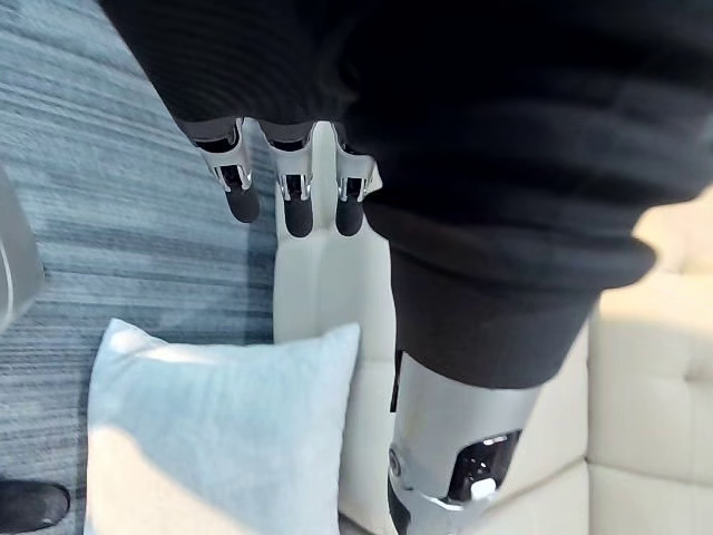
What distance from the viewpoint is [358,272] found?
1.501ft

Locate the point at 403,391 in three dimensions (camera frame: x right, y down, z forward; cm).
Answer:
(1.0, 2.8, 8.3)

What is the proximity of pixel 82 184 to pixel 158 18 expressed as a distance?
0.63 metres

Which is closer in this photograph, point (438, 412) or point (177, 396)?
point (438, 412)

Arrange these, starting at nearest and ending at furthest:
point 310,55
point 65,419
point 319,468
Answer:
point 310,55
point 319,468
point 65,419

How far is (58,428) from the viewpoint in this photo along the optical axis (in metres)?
0.48

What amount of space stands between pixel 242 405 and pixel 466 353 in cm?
38.1

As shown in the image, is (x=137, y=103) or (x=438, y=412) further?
(x=137, y=103)

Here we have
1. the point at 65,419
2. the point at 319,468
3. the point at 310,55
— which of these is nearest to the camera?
the point at 310,55

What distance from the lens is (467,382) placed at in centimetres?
7.4

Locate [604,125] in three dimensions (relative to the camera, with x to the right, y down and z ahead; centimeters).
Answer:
(3.7, -2.3, 5.1)

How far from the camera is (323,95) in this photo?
0.07 meters

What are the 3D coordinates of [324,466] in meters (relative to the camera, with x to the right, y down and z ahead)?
(-0.044, 0.208, 0.371)

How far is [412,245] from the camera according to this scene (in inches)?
2.70

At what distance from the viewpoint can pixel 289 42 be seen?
6.1cm

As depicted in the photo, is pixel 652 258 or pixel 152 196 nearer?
pixel 652 258

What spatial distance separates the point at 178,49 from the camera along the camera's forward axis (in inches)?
2.56

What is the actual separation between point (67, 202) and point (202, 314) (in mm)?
263

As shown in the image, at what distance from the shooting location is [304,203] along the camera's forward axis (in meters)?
0.18

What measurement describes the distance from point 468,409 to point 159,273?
0.63m

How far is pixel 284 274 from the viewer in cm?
64.0

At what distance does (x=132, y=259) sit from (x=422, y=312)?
0.63 metres

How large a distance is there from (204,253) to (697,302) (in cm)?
105.5
